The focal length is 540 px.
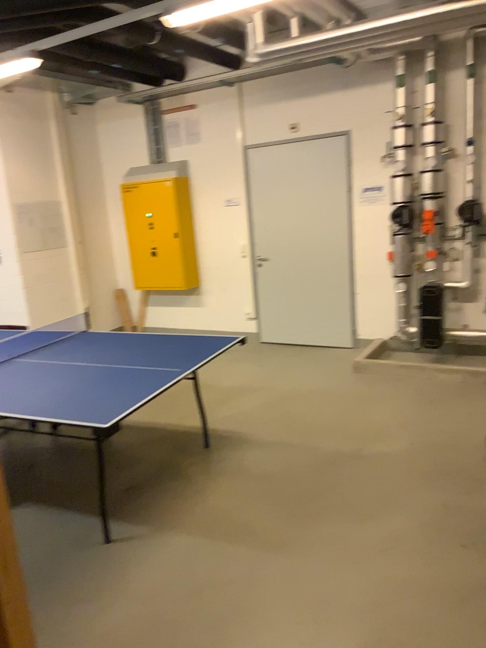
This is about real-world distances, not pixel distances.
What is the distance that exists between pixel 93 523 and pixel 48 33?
333 cm

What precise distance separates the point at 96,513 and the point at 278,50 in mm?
3484

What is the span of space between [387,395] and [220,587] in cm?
244

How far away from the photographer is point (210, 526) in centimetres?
280

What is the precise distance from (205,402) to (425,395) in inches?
71.0

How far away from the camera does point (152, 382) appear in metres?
2.81

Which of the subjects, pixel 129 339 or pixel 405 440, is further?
pixel 129 339

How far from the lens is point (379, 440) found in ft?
11.8

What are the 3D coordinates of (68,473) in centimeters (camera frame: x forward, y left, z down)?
(351, 113, 102)

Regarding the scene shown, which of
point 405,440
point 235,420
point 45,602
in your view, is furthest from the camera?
point 235,420

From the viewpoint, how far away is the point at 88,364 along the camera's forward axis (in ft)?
10.7

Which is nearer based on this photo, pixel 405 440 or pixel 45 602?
pixel 45 602

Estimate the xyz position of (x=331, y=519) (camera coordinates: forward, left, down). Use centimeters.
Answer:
(278, -46, 104)

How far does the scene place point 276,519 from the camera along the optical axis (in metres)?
2.82

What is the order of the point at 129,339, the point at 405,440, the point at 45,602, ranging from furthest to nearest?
the point at 129,339
the point at 405,440
the point at 45,602

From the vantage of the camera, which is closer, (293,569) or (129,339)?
(293,569)

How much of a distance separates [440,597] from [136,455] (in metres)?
2.12

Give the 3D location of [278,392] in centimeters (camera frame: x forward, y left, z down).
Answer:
(466, -32, 65)

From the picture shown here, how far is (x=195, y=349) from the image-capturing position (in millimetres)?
3375

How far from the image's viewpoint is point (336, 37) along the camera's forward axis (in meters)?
3.85

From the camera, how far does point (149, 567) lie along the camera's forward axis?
252cm

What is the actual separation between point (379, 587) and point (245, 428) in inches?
71.7

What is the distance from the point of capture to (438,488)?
2.97 meters
